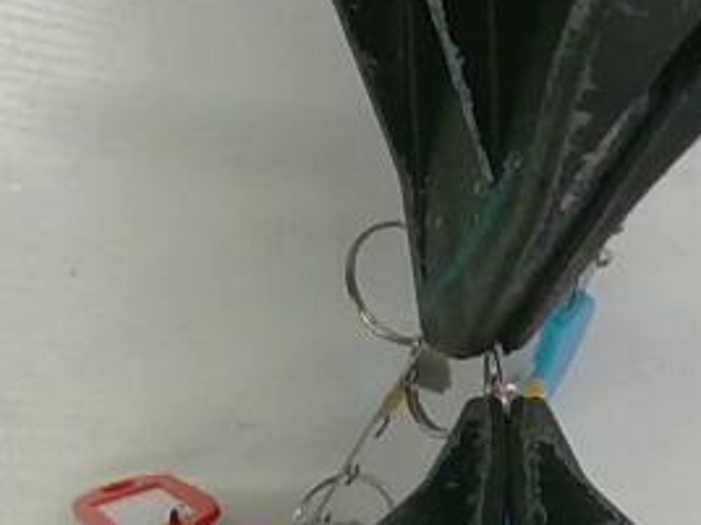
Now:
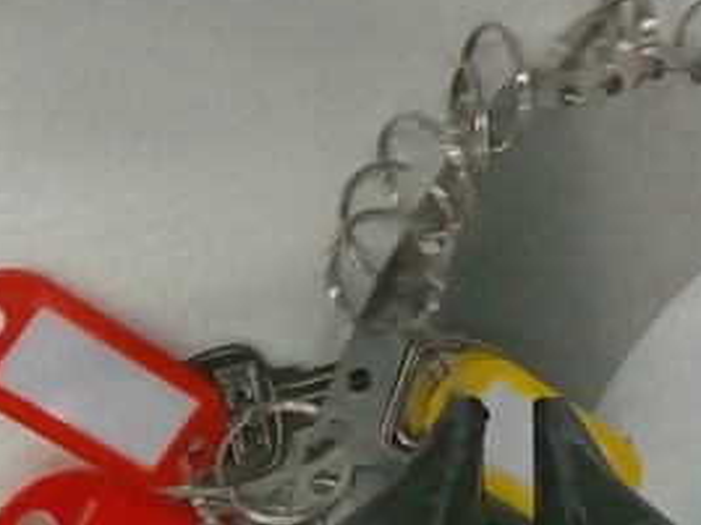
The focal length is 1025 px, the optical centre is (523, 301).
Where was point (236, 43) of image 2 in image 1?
hidden
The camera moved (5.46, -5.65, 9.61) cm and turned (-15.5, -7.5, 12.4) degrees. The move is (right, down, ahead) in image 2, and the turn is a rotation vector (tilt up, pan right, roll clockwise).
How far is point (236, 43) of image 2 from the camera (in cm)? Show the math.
Match in image 1: hidden, so can't triangulate
Depth by eye: about 16.9 cm
